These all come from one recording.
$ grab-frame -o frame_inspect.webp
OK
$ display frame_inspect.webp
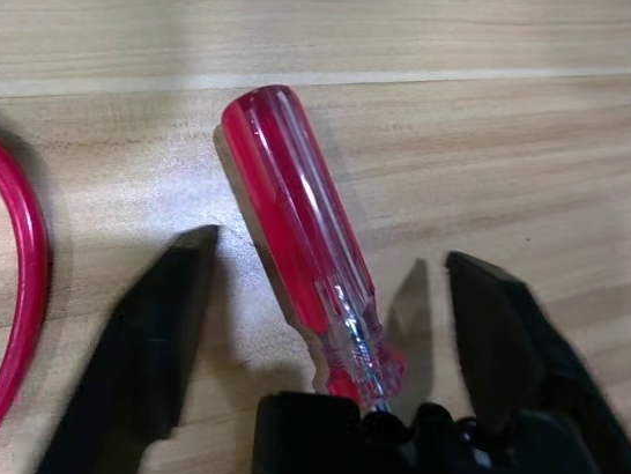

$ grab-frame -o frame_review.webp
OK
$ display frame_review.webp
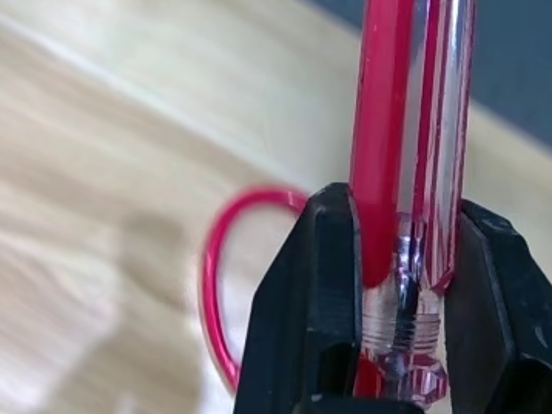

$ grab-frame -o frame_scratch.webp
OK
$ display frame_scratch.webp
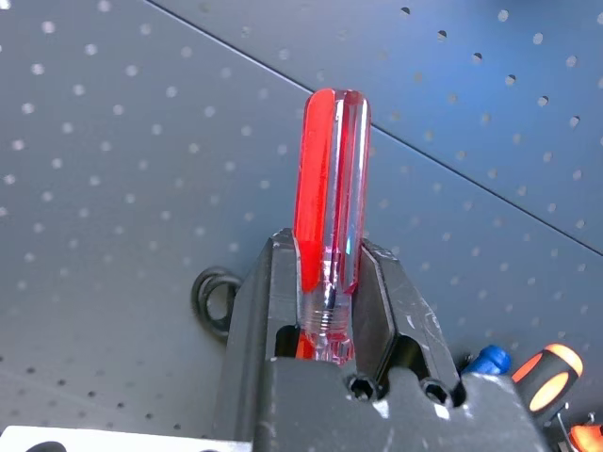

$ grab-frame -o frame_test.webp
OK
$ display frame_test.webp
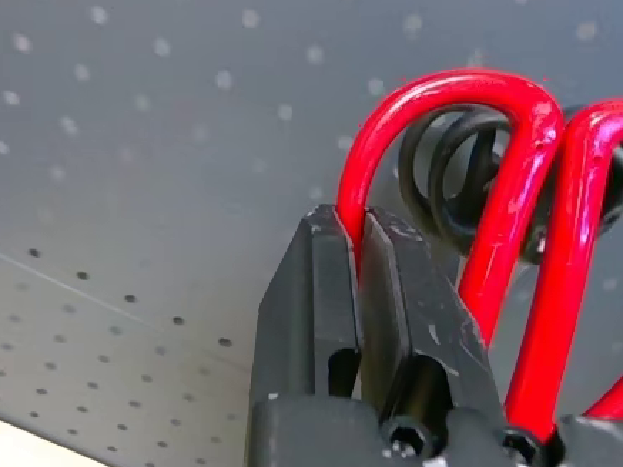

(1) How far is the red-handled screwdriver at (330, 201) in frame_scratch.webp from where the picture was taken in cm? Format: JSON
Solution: {"value_cm": 11.6}
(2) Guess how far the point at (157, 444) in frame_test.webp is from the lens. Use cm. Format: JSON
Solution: {"value_cm": 31.5}
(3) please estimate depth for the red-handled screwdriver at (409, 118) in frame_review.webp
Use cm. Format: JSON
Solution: {"value_cm": 11.6}
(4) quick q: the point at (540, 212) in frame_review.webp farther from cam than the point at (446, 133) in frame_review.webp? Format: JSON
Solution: {"value": true}
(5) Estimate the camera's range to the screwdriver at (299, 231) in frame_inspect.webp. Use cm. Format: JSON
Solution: {"value_cm": 10.7}
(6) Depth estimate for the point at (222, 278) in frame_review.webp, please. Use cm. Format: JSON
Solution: {"value_cm": 24.4}
